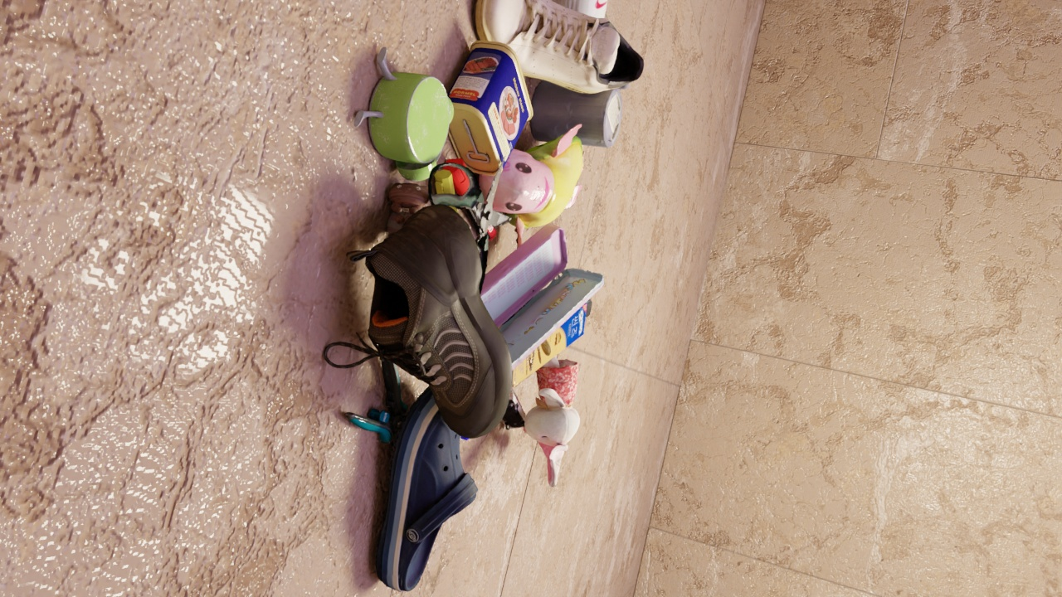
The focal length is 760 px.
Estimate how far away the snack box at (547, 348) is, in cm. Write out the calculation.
Edge pixels: (513, 378), (590, 310)
Physical span ≈ 14.3 cm
Span in pixels = √((590 − 513)² + (378 − 310)²) = 103 px
Distance = focal length × physical span / span in pixels = 760 × 14.3 / 103 = 105.5 cm
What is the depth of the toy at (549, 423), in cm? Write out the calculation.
Edge pixels: (577, 364), (547, 477)
Physical span ≈ 17.0 cm
Span in pixels = √((577 − 547)² + (477 − 364)²) = 117 px
Distance = focal length × physical span / span in pixels = 760 × 17.0 / 117 = 110.4 cm
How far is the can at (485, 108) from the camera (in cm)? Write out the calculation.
Edge pixels: (513, 52), (463, 160)
Physical span ≈ 13.1 cm
Span in pixels = √((513 − 463)² + (160 − 52)²) = 119 px
Distance = focal length × physical span / span in pixels = 760 × 13.1 / 119 = 83.7 cm
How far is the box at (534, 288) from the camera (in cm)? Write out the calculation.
Edge pixels: (510, 357), (603, 278)
Physical span ≈ 14.9 cm
Span in pixels = √((603 − 510)² + (357 − 278)²) = 122 px
Distance = focal length × physical span / span in pixels = 760 × 14.9 / 122 = 92.8 cm
